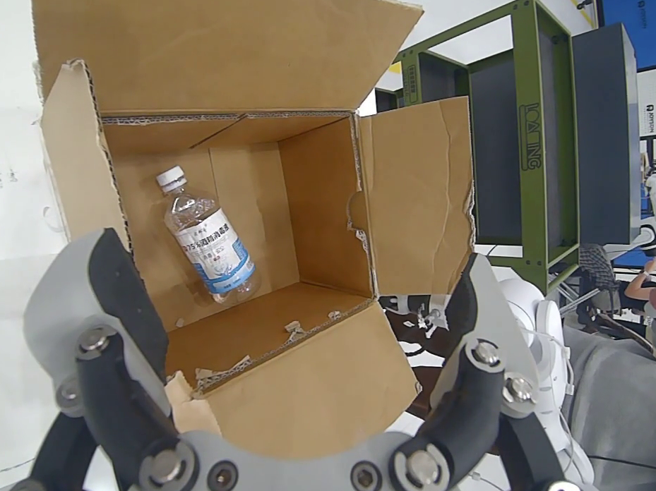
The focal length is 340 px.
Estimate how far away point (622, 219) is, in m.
1.077
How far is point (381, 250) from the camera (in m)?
0.425
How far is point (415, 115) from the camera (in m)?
0.374
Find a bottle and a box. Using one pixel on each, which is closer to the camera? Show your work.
Bottle: at (207, 252), depth ≈ 34.0 cm
Box: at (198, 27), depth ≈ 21.0 cm
Depths: 21.0 < 34.0
Closer to the camera: box
